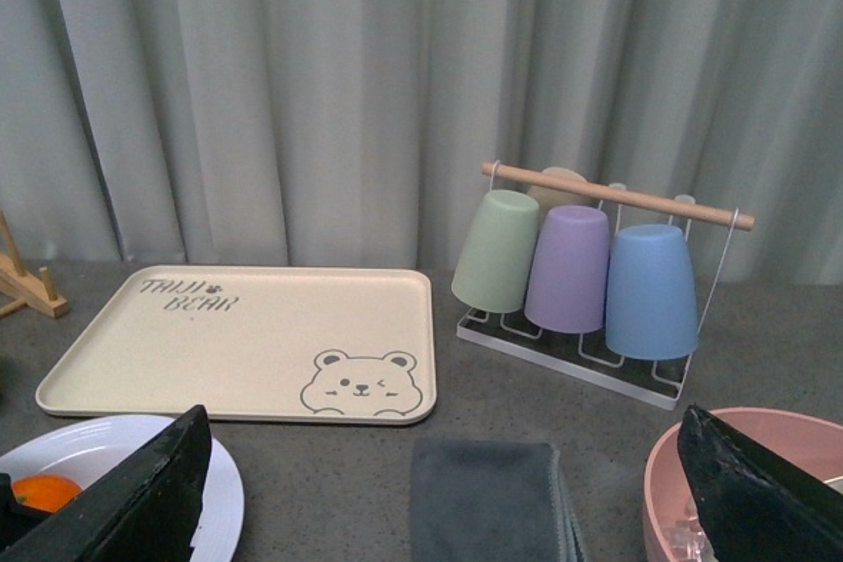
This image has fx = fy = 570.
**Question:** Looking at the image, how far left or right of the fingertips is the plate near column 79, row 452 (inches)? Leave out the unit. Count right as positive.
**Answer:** -10.0

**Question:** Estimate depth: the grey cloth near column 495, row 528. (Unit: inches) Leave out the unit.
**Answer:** 16.4

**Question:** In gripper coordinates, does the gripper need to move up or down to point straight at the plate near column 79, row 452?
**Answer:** down

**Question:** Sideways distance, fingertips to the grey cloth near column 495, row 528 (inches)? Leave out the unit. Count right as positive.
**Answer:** 2.8

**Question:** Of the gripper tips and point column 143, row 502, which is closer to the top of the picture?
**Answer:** The gripper tips

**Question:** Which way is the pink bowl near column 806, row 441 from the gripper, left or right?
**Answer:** right

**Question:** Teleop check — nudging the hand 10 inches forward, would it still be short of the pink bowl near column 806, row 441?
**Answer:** No

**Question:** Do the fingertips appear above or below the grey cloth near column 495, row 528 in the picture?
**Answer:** Above

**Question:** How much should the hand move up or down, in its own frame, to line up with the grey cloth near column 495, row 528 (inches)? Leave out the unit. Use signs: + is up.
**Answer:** -11.4

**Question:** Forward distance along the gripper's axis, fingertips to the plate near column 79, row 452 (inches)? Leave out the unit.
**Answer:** 9.8

